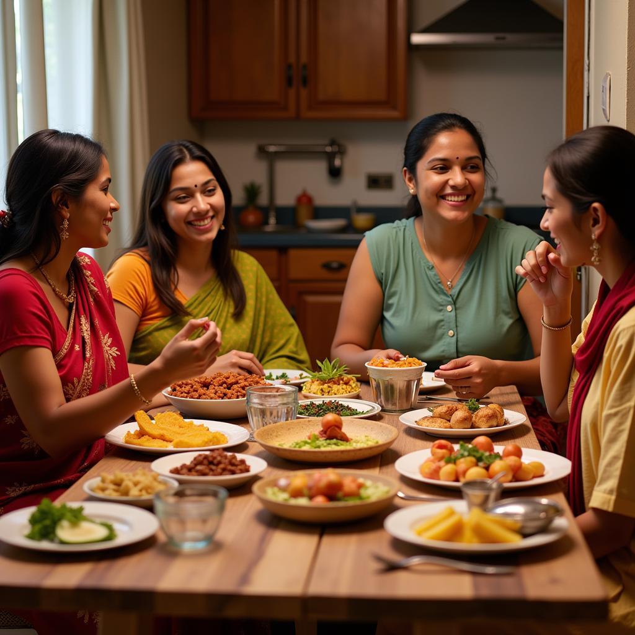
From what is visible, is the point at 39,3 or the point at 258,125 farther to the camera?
the point at 258,125

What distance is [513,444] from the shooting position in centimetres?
153

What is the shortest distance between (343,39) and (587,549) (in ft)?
12.9

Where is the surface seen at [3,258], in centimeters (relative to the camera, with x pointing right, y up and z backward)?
(-65, 12, -177)

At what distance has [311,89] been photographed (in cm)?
465

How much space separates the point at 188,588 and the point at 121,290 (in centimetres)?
153

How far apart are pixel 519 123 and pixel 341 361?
9.69 feet

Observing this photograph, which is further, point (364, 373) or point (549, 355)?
point (364, 373)

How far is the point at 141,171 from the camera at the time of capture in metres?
3.57

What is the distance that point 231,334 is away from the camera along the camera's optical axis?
254cm

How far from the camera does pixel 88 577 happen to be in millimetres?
1034

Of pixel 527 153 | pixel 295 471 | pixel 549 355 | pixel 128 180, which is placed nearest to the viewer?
pixel 295 471

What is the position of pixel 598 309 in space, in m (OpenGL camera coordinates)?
(0.53, 0.01, -1.63)

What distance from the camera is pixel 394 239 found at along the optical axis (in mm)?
2572

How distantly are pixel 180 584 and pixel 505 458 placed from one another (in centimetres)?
58

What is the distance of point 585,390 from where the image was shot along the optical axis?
1.57m

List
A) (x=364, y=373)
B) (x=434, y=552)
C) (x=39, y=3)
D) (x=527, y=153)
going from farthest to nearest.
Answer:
(x=527, y=153) → (x=39, y=3) → (x=364, y=373) → (x=434, y=552)

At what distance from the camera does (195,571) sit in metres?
1.05

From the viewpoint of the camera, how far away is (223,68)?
4660 millimetres

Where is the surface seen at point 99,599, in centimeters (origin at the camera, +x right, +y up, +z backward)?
(-26, -33, -101)

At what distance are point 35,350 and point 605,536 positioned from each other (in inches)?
41.6

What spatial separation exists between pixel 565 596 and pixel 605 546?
456mm

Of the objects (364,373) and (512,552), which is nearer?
(512,552)
